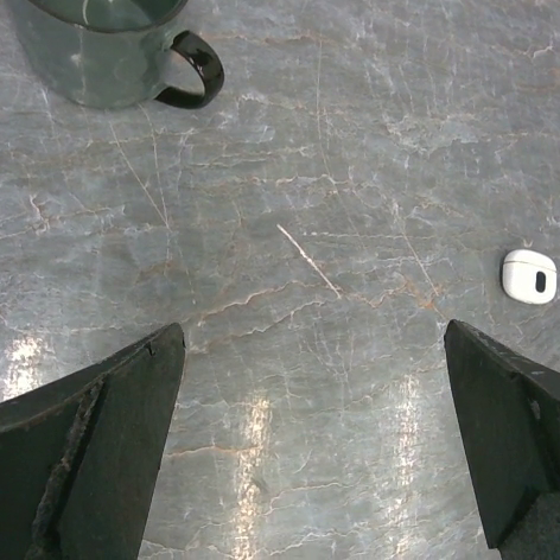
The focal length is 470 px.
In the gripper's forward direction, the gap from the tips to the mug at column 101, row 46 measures 148 millimeters.
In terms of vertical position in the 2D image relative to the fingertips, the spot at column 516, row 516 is further down.
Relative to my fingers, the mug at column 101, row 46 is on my left.
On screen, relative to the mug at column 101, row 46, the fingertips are lower.
